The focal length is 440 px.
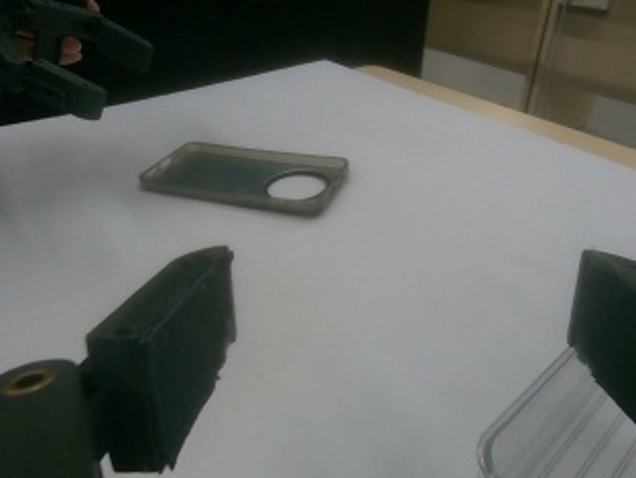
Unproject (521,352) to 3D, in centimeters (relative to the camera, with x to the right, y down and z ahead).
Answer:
(10.8, 6.1, 22.5)

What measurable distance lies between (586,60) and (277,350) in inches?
69.18

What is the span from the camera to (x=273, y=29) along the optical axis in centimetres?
114.7

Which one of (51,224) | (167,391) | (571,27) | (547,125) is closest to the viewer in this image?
(167,391)

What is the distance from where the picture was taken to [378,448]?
19.0 centimetres

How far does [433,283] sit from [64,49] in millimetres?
315

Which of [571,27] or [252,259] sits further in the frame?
[571,27]

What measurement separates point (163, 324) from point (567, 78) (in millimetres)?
1905

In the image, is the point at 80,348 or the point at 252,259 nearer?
the point at 80,348

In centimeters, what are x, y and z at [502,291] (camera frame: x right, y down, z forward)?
(11.4, 3.3, 26.2)

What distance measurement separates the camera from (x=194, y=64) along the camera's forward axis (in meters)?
1.08

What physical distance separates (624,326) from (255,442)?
165mm

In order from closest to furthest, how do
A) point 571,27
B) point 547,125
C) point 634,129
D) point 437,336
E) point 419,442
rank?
1. point 419,442
2. point 437,336
3. point 547,125
4. point 571,27
5. point 634,129

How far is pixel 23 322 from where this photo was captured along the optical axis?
0.868ft

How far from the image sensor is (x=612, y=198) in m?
0.34

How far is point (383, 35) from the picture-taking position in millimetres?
1364

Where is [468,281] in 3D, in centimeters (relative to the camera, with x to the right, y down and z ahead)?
(9.5, 2.7, 27.2)

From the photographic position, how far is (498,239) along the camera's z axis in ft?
1.00

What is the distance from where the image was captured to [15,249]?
1.052 feet

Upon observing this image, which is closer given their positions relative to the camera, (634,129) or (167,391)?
(167,391)

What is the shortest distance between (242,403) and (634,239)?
0.941 feet

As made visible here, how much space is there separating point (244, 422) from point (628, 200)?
33.5cm

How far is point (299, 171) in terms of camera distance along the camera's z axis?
396mm
